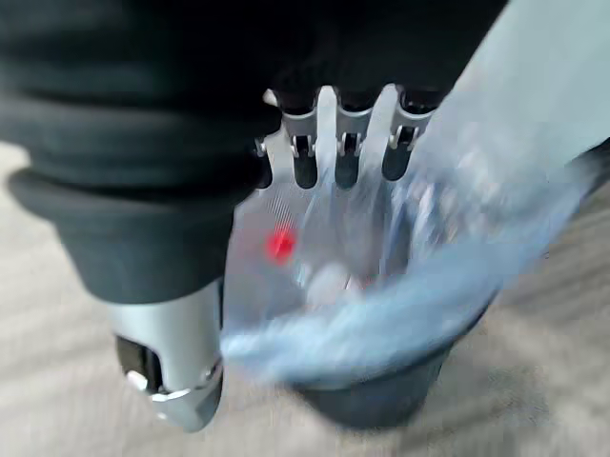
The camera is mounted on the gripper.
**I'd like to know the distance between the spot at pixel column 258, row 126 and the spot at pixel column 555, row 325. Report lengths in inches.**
17.4

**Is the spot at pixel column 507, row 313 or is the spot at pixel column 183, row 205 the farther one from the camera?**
spot at pixel column 507, row 313

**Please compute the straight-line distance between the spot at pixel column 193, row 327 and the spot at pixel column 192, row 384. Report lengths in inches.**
1.2

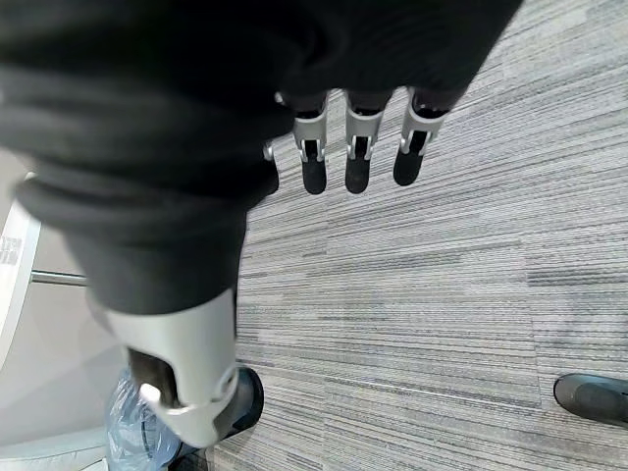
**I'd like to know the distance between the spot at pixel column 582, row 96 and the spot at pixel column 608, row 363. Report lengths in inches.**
15.9

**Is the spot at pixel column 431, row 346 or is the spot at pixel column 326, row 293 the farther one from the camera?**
spot at pixel column 326, row 293

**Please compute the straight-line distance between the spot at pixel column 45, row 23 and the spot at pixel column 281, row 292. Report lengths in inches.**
32.3

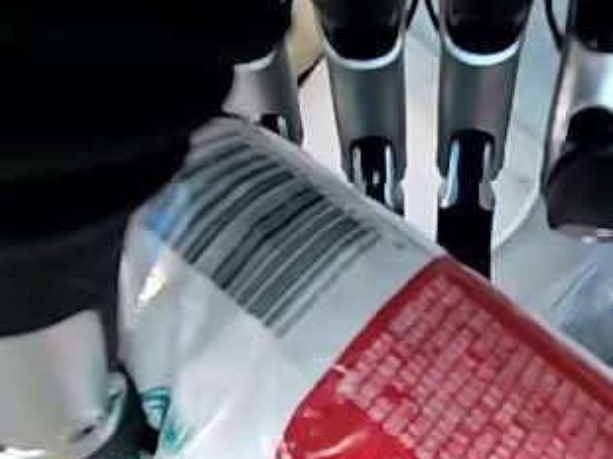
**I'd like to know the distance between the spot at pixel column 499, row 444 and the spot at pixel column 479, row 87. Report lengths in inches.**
3.3

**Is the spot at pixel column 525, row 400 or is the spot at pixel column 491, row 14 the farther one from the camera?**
spot at pixel column 491, row 14

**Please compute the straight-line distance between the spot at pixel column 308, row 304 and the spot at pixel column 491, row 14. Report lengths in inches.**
2.7

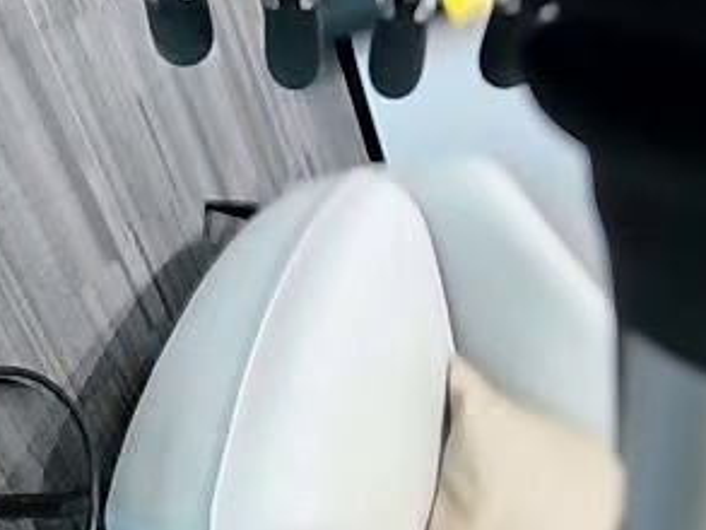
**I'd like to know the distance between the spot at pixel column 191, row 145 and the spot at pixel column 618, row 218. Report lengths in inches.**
45.1

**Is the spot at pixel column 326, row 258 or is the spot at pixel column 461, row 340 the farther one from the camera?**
spot at pixel column 461, row 340

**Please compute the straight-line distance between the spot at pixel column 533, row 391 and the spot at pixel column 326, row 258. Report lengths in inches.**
13.8

